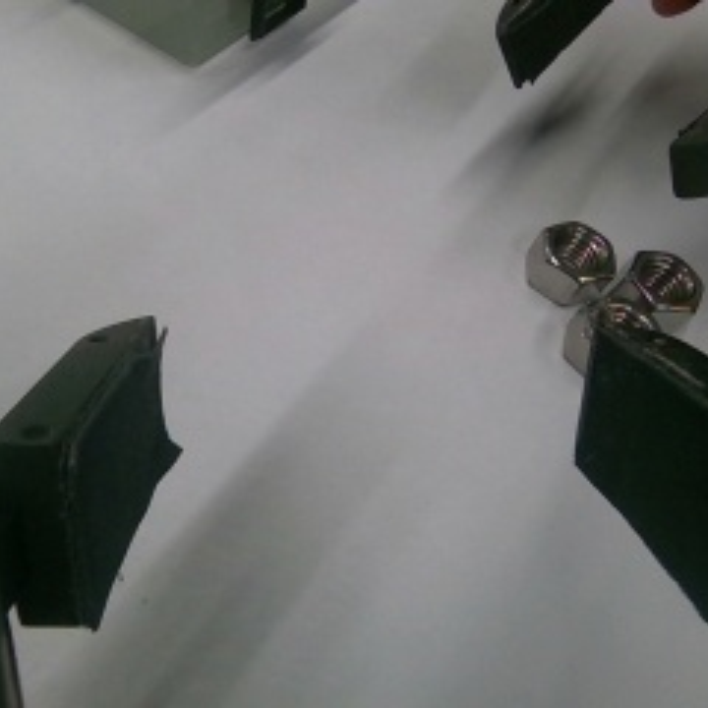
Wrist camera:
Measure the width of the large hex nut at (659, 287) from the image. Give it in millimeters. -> 21
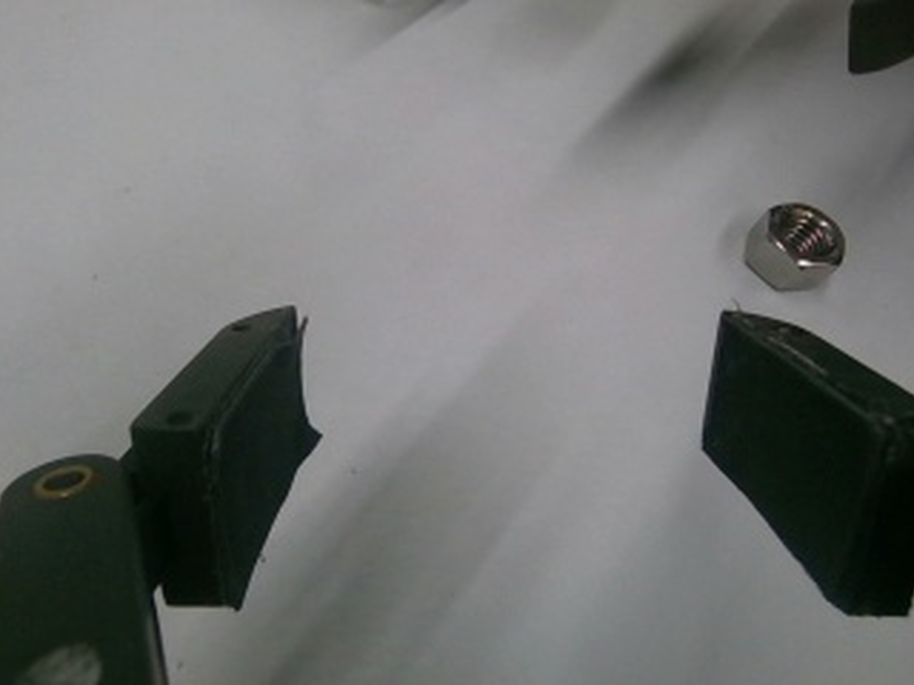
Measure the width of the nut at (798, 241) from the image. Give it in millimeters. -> 23
